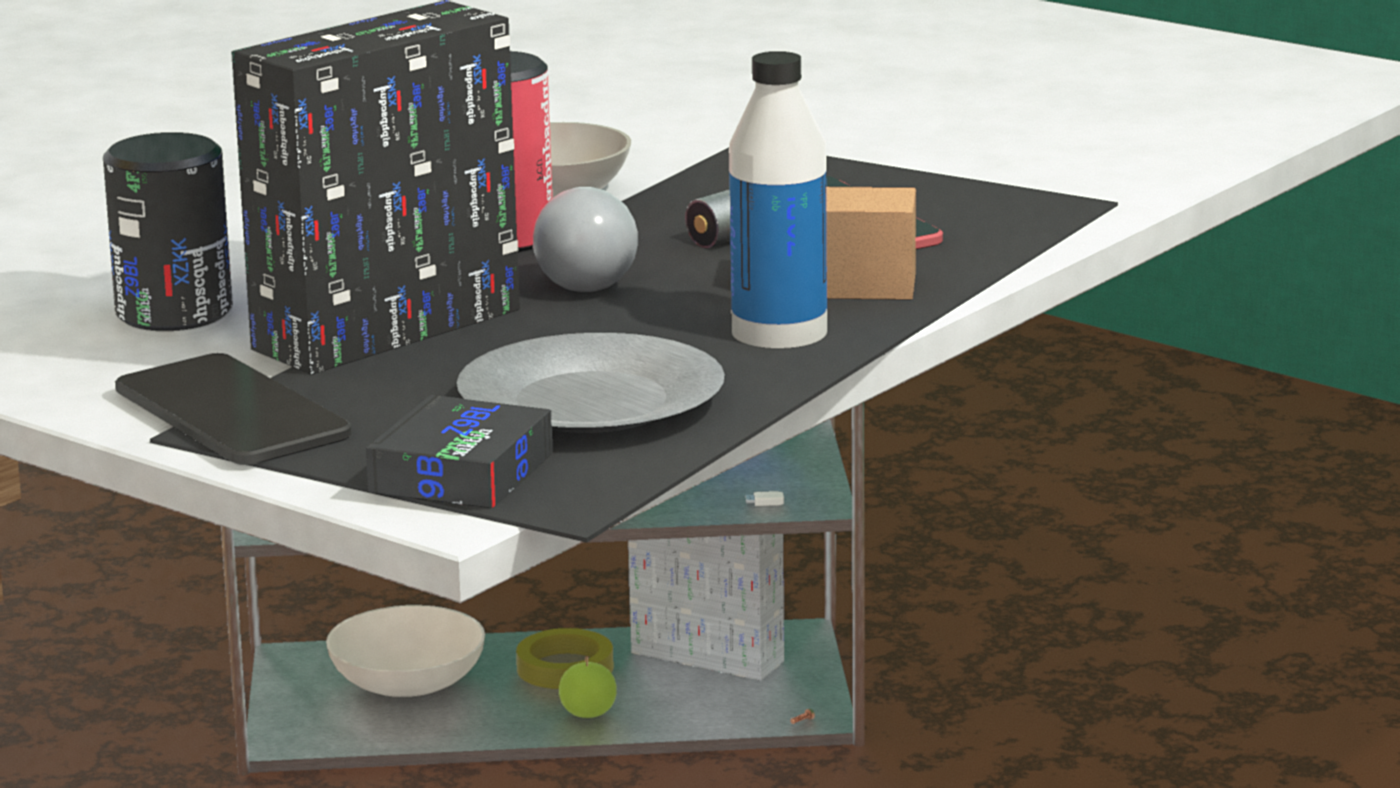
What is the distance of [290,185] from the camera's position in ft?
7.038

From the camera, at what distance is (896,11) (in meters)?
2.958

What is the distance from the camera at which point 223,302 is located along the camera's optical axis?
2279 millimetres

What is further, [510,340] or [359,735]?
[359,735]

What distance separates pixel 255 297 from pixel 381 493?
0.249m

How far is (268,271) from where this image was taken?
218.6 centimetres

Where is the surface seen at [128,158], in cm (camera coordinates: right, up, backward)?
(-35.2, 14.5, -223.7)

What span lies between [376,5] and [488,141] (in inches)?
31.68

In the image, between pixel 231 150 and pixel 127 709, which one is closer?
pixel 231 150

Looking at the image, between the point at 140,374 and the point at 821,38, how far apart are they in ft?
2.893

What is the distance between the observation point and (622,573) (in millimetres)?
4221

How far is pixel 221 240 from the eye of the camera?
226.7 cm

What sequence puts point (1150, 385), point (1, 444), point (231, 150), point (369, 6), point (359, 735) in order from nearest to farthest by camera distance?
point (1, 444), point (231, 150), point (369, 6), point (359, 735), point (1150, 385)

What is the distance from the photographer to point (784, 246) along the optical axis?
218.8 centimetres

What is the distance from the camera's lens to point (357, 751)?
3771 millimetres

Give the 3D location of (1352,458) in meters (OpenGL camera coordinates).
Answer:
(0.811, -0.080, -4.513)

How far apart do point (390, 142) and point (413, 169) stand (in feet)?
0.086
